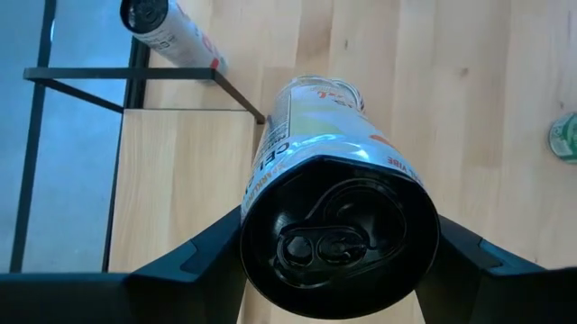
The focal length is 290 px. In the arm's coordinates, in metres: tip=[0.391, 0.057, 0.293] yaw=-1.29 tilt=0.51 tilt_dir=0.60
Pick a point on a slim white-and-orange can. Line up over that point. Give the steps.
Slim white-and-orange can: pixel (315, 118)
Where the gripper would land: (318, 215)
Offset right in the image ≈ 0.000 m
Offset up in the image ≈ 0.033 m
Image right, in the arm's axes = (cos(yaw), sin(yaw)) = (cos(-1.29), sin(-1.29)) = (0.277, -0.961)
Image up, in the arm's axes = (-sin(yaw), cos(yaw)) = (0.961, 0.277)
Move = offset right × image right + offset up × image up = 0.000 × (0.277, -0.961) + 0.033 × (0.961, 0.277) = (0.032, 0.009) m
Target = tip + move = (0.391, 0.057) + (0.032, 0.009) = (0.423, 0.066) m
Distance to move = √(0.032² + 0.009²) = 0.033 m
Lined up to begin with (within 0.02 m)? 0.033 ≥ 0.02, so no
